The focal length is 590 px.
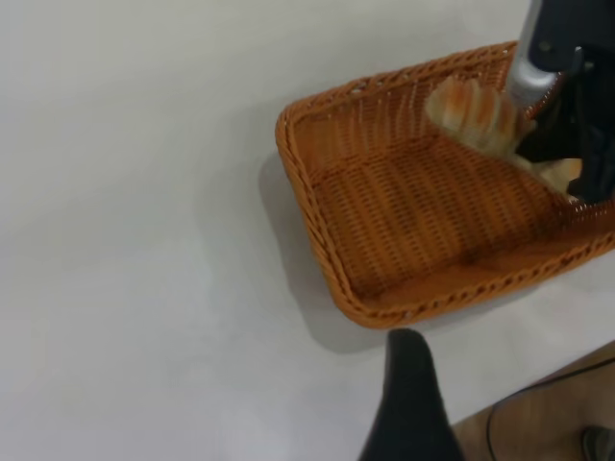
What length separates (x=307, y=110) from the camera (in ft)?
1.54

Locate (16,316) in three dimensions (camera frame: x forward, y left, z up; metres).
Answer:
(0.439, 0.219, -0.059)

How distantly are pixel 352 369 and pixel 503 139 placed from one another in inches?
8.16

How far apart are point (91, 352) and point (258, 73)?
0.30m

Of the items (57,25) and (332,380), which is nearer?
(332,380)

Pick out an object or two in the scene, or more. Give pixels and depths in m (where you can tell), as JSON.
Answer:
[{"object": "dark cable", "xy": [550, 381]}, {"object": "bread", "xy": [476, 115]}, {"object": "basket", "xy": [404, 221], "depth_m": 0.531}]

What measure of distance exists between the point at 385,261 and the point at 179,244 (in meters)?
0.18

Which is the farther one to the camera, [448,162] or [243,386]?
[448,162]

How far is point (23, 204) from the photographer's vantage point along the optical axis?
47.7 cm

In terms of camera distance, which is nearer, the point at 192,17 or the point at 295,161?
the point at 295,161

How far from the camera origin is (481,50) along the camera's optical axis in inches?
20.39

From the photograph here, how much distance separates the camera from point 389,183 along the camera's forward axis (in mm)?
543

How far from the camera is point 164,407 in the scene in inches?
16.89

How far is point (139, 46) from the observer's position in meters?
0.56

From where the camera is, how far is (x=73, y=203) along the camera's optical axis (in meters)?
0.48

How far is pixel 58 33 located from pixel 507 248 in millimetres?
461

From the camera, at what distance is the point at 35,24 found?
0.55 meters

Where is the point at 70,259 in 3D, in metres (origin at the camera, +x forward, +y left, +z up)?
(0.464, 0.190, -0.018)
